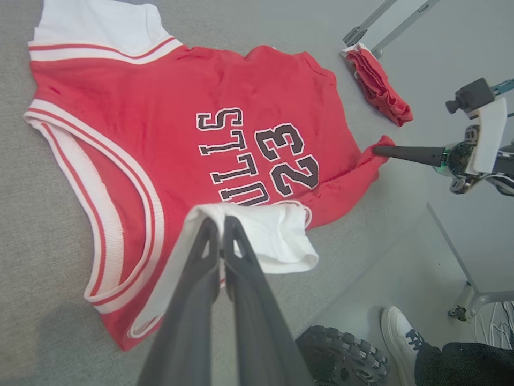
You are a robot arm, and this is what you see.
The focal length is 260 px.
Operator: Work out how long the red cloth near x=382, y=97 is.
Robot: 190 mm
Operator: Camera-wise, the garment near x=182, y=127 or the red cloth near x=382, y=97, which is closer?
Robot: the garment
